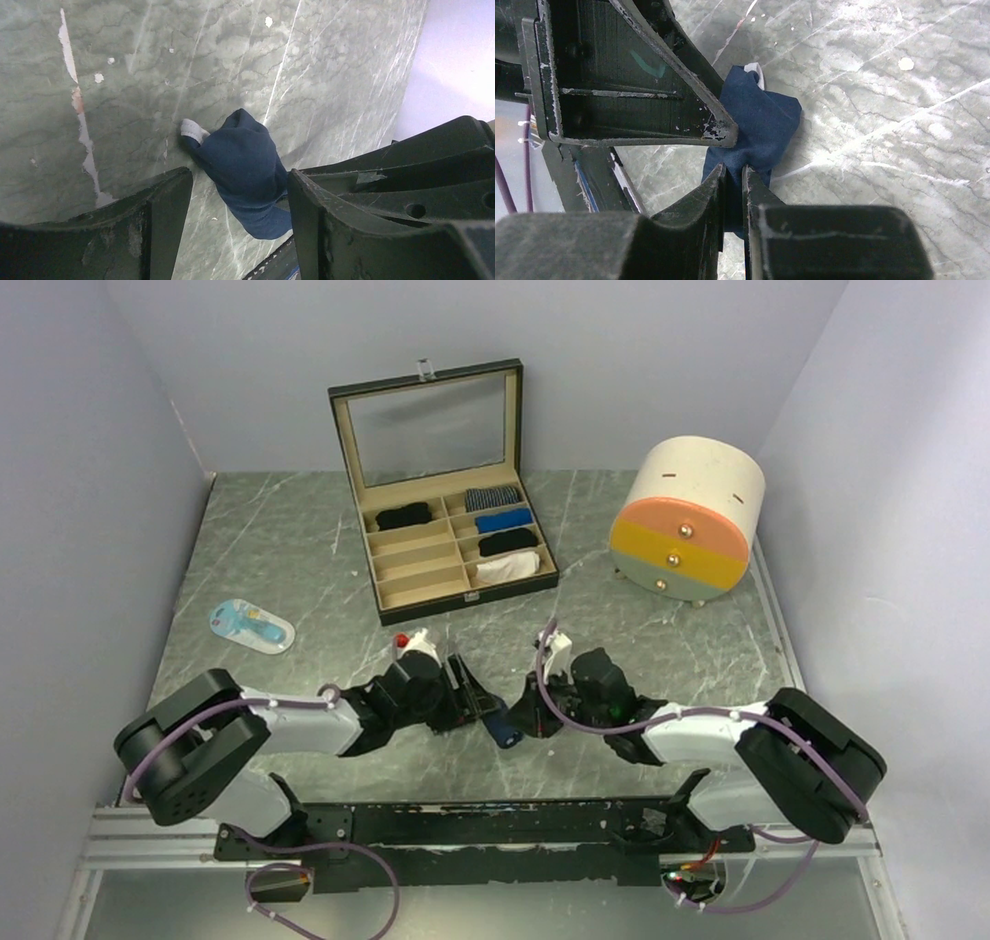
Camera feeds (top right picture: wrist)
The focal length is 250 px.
From the hand's current position, the navy blue underwear @ 760,120 is to the right.
The approach-axis offset between the TCP and the navy blue underwear @ 760,120 is 2.1 cm.
